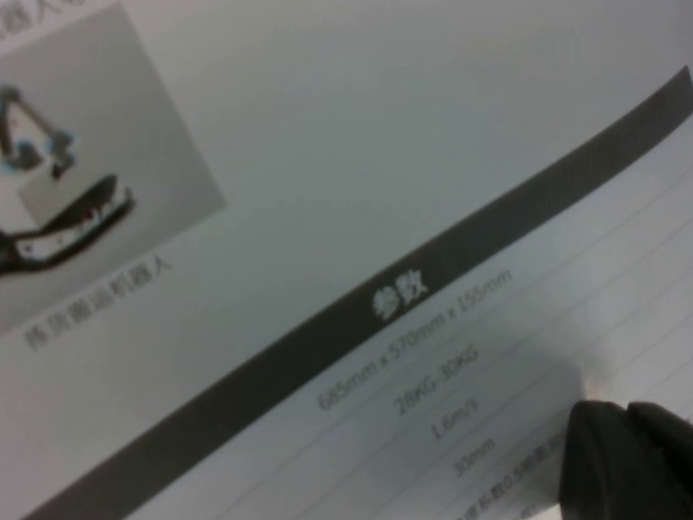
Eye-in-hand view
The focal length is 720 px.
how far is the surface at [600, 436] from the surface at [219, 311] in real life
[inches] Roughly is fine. 2 in
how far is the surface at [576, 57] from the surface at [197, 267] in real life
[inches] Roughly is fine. 3 in
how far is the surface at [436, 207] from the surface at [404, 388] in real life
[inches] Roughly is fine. 1 in
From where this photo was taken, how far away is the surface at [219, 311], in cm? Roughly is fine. 9 cm
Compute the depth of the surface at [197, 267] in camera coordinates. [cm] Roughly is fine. 9 cm
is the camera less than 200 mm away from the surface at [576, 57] yes
